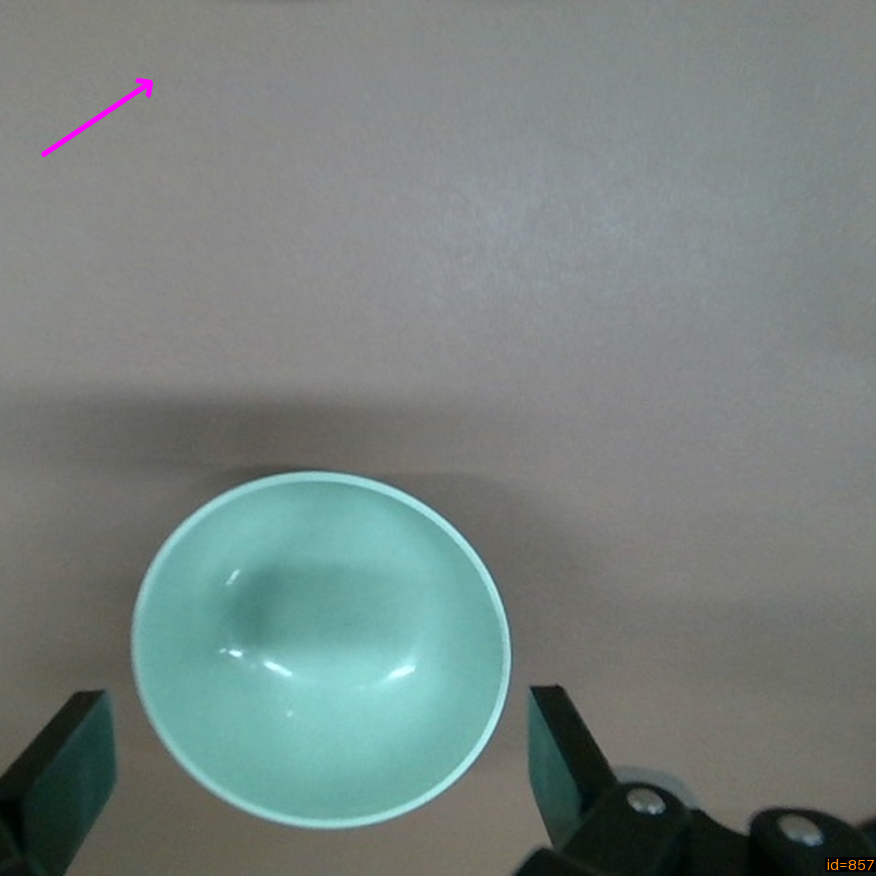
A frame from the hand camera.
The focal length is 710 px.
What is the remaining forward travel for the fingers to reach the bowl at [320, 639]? 13.0 centimeters
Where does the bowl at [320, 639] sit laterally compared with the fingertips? 0.9 centimeters to the left
